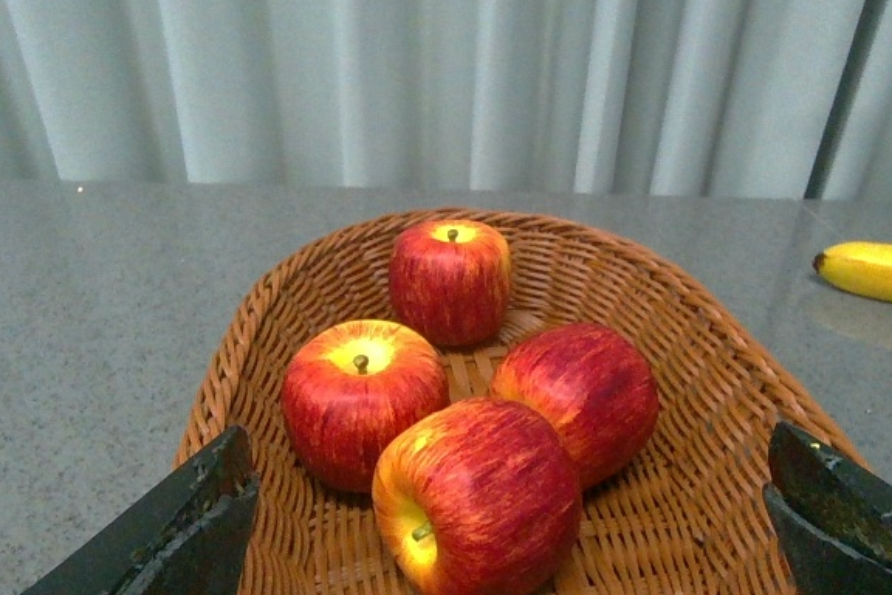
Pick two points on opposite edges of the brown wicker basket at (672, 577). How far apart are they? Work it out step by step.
Actual size: about 24.1 cm
Edges: (183, 437), (846, 437)
Apparent size = 846 - 183 = 663 px
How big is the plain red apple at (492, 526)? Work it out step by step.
Actual size: about 6.7 cm
Edges: (429, 415), (530, 593)
Apparent size = sqrt((530 - 429)^2 + (593 - 415)^2) = 205 px
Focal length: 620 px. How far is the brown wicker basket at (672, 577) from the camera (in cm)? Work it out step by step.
Distance = focal length * actual size / apparent size = 620 * 24.1 / 663 = 22.5 cm
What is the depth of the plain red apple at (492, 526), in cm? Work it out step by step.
Distance = focal length * actual size / apparent size = 620 * 6.7 / 205 = 20.3 cm
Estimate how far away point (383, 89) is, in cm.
60.7
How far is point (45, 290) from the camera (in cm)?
44.4
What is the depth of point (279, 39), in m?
0.610
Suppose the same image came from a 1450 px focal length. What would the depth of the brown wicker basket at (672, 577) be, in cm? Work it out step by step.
Distance = focal length * actual size / apparent size = 1450 * 24.1 / 663 = 52.7 cm
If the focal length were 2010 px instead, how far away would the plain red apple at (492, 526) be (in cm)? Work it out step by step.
Distance = focal length * actual size / apparent size = 2010 * 6.7 / 205 = 65.7 cm
